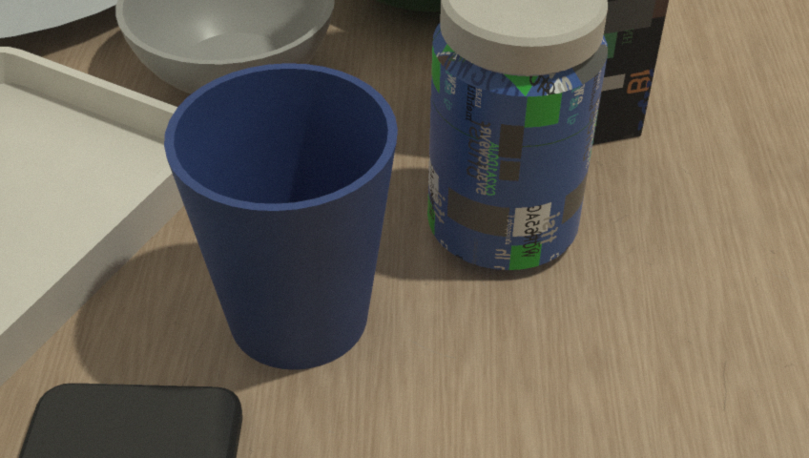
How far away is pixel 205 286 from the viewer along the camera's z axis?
412 mm

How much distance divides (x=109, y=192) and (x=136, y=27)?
3.57 inches

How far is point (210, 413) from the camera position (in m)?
0.359

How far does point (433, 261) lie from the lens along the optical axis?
0.422 metres

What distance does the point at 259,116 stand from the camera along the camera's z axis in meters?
0.373

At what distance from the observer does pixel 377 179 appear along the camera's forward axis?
329mm

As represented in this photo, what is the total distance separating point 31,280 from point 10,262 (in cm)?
1.4

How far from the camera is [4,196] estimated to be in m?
0.443

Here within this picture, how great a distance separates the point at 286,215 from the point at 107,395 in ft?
0.334

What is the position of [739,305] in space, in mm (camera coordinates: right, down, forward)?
(127, 29, 406)

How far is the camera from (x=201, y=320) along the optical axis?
15.73 inches

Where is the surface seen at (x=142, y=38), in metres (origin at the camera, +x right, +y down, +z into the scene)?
(-0.120, -0.088, 0.494)

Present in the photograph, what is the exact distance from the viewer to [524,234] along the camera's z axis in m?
0.398

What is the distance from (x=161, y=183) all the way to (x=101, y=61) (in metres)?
0.122

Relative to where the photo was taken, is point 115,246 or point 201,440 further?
point 115,246

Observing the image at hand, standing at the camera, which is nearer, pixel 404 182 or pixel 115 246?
pixel 115 246
